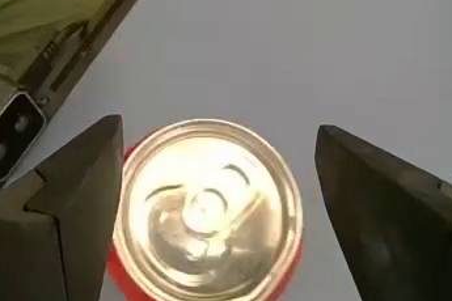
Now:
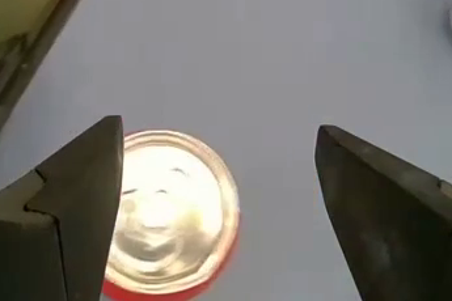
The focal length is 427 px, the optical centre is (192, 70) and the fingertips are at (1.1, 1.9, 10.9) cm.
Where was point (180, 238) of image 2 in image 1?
[230, 247]
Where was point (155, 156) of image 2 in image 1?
[205, 148]
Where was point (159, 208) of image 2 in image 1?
[206, 210]
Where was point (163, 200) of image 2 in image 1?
[211, 201]
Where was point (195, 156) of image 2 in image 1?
[249, 151]
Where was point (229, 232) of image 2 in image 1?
[290, 244]
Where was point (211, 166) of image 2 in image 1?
[267, 164]
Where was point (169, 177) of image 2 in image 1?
[221, 173]
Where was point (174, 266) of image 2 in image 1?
[223, 282]
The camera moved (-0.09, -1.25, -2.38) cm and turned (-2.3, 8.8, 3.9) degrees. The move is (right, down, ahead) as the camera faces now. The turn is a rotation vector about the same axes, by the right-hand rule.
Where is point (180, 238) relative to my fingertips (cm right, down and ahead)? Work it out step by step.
In image 1: (230, 247)
Lens distortion: small, but there's too little parallax to triangulate reliably
Estimated depth ≈ 14.5 cm
Right of the camera = (x − centre x) × depth ÷ focal length = (180 − 192) × 14.5 ÷ 427 = -0.4 cm
Down from the camera = (y − centre y) × depth ÷ focal length = (238 − 70) × 14.5 ÷ 427 = 5.7 cm
Offset = (right, down, depth) − fingertips = (-0.4, 5.7, 14.5) − (1.1, 1.9, 10.9) = (-1.5, 3.8, 3.6) cm
Between the fingers? no
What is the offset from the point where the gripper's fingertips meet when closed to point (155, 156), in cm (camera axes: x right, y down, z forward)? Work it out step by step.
In image 1: (205, 148)
Lens distortion: small
Without the rotation = (205, 148) rotated by (2.3, -8.8, -3.9) degrees = (144, 132)
Disparity in y = 132 − 156 = -24 px
Pixels from centre = 132 − 70 = 62 px
Depth = (focal length × move down − pixels from centre × move ahead) ÷ disparity = (427 × (-1.25) − 62 × (-2.38)) ÷ (-24) = (-533.75 − (-147.56)) ÷ (-24) = -386.19 ÷ (-24) = 16.1 cm
Right of the camera = (x − centre x) × depth ÷ focal length = (155 − 192) × 16.1 ÷ 427 = -1.4 cm
Down from the camera = (y − centre y) × depth ÷ focal length = (156 − 70) × 16.1 ÷ 427 = 3.2 cm
Offset = (right, down, depth) − fingertips = (-1.4, 3.2, 16.1) − (1.1, 1.9, 10.9) = (-2.5, 1.3, 5.2) cm
Between the fingers? no
